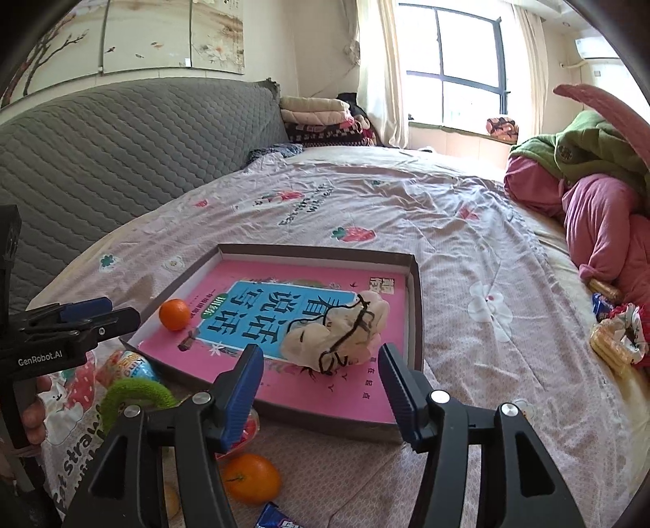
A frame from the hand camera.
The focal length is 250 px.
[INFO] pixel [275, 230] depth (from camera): 0.464 m.
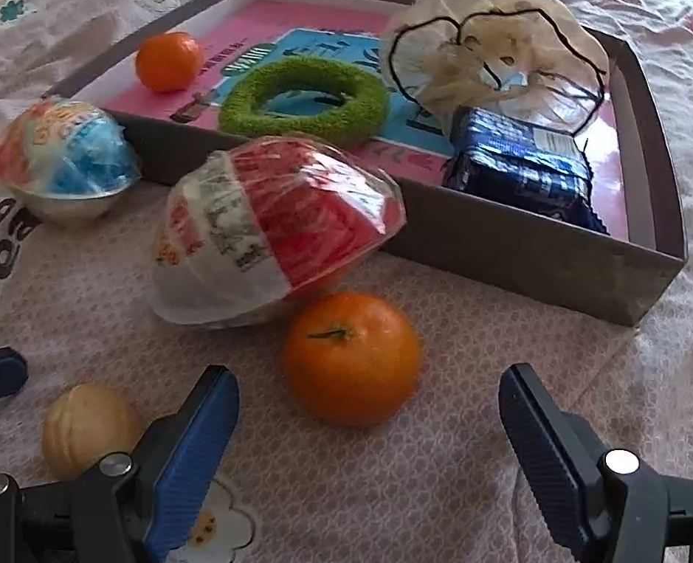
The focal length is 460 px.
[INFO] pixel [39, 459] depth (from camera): 0.117 m.
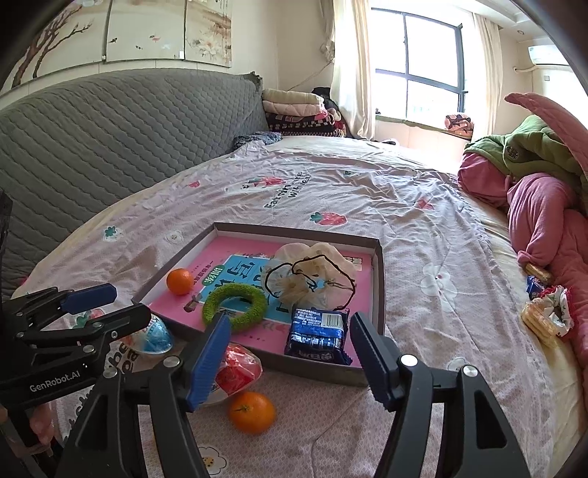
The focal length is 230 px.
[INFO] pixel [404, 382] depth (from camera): 0.065 m.
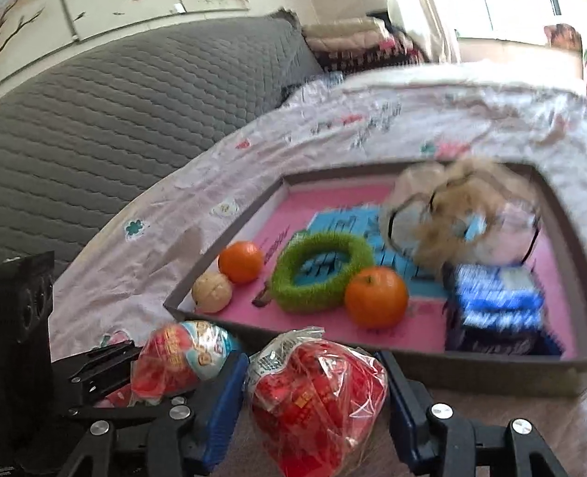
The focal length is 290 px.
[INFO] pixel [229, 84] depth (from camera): 1.027 m.
